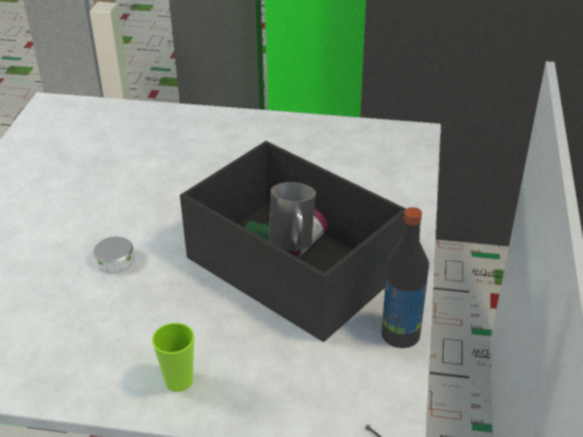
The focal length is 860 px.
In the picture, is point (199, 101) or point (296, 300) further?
point (199, 101)

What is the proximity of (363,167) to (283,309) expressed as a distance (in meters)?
0.55

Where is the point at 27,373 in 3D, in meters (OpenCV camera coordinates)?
(-0.489, 0.288, 1.587)

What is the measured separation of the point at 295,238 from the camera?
1677mm

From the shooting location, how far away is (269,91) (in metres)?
3.21

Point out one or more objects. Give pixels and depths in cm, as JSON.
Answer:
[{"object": "cup", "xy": [178, 361], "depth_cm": 148.9}, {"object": "can", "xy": [114, 254], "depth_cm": 179.4}]

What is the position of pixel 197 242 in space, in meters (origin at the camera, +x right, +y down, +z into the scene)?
(-0.196, 0.050, 1.776)

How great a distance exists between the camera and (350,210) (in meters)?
1.79

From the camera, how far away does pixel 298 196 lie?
173.3 cm

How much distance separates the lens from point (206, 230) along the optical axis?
1729 mm

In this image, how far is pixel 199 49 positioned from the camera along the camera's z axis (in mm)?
3374

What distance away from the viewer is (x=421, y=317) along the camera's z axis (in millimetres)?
1598

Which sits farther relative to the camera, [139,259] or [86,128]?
[86,128]

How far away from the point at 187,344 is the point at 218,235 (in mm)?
258

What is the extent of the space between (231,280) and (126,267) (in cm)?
23.2

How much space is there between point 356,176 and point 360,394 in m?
0.67

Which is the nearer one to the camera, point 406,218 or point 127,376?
point 406,218

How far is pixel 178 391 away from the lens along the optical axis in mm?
1548
